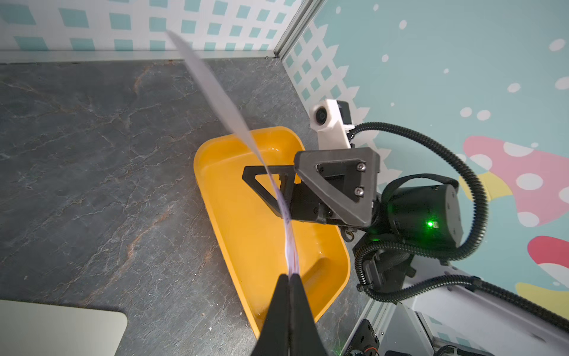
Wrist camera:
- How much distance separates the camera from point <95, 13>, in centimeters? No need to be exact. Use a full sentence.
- Point <95, 13> has a depth from the camera of 33 centimeters.
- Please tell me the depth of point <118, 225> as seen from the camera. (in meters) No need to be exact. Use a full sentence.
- From the lens, point <118, 225> is about 0.30 meters away.
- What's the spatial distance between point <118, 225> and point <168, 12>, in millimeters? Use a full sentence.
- Taking depth into account, point <118, 225> and point <168, 12> are 374 millimeters apart.
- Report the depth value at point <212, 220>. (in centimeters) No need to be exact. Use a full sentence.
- The distance between the lens and point <212, 220> is 31 centimeters.
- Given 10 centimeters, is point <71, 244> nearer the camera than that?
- No
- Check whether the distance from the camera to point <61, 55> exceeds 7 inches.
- Yes
